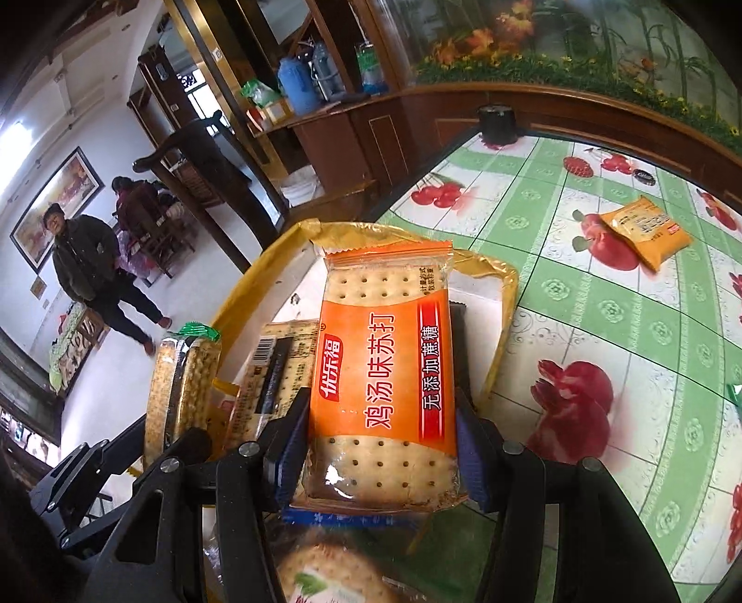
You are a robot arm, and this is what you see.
[request] Quick check: width of the orange cracker pack seen at (382,421)? In cm, please. Leave out the unit.
[reply] 5.3
[request] From the camera, how far is the orange cracker pack seen at (382,421)? In cm, please. Leave out the unit.
[reply] 9.9
